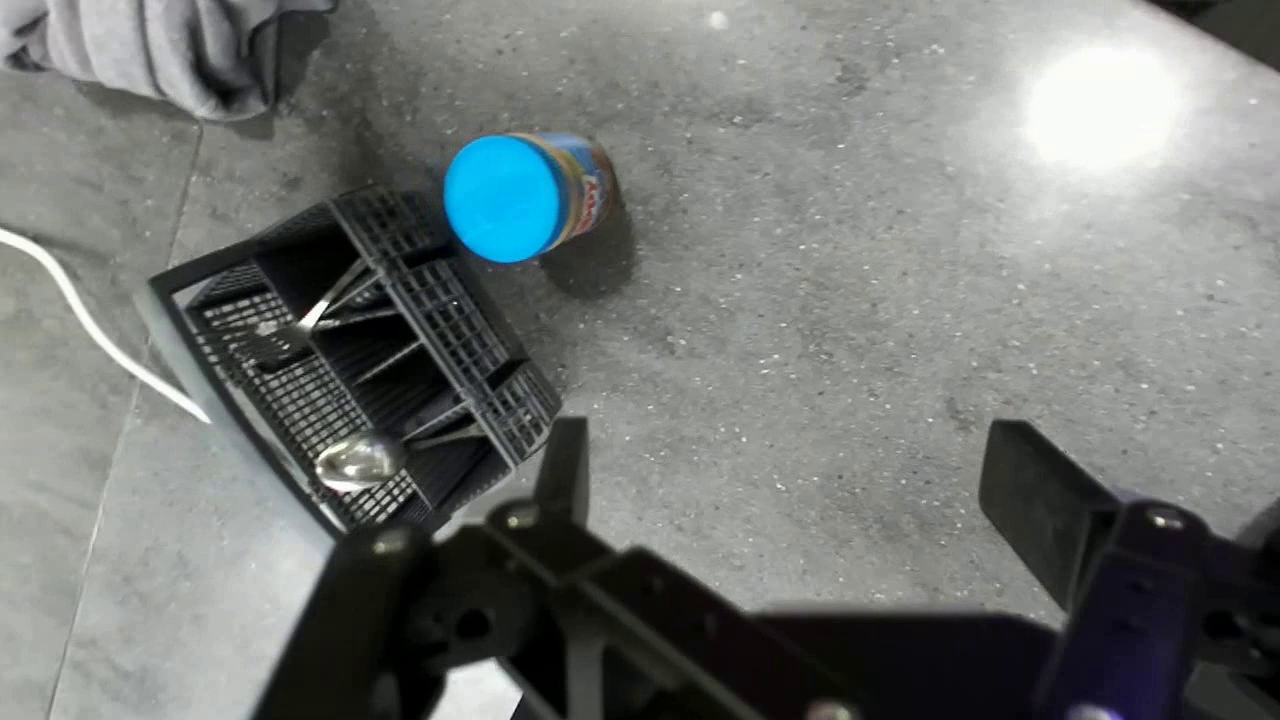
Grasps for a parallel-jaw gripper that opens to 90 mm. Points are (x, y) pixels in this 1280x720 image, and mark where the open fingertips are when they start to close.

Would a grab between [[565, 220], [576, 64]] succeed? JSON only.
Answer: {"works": false, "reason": "finger_hits_object"}

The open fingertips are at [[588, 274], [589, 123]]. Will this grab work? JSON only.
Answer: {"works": false, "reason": "slips"}

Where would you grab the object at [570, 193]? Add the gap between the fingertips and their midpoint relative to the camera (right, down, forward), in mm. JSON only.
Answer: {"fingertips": [[500, 120], [537, 268]], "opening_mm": 90, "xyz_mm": [-77, -101, 448]}

